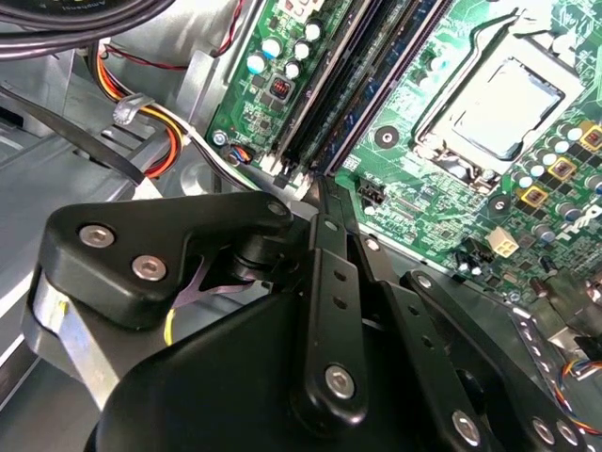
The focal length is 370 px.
Query: Please report the distance between the lens and point (388, 297). No need to be exact. Tell me briefly.
Result: 10 cm.
Query: Please report the distance between the lens and point (480, 14). No need to be exact. Tell me briefly.
Result: 16 cm.
Query: Please report the distance between the lens and point (577, 33). No need to be exact. Tell me briefly.
Result: 16 cm.
Query: Please report the distance between the lens and point (388, 50). No need to be exact. Tell me briefly.
Result: 16 cm.
Query: Please report the distance between the lens and point (545, 173). No need to be exact. Tell me briefly.
Result: 19 cm.
Query: Please report the distance between the lens and point (262, 232). No need to be exact. Tell me briefly.
Result: 11 cm.
Query: Estimate the distance from the camera to point (65, 307). No need to be exact. Tell me briefly.
Result: Close to 7 cm.
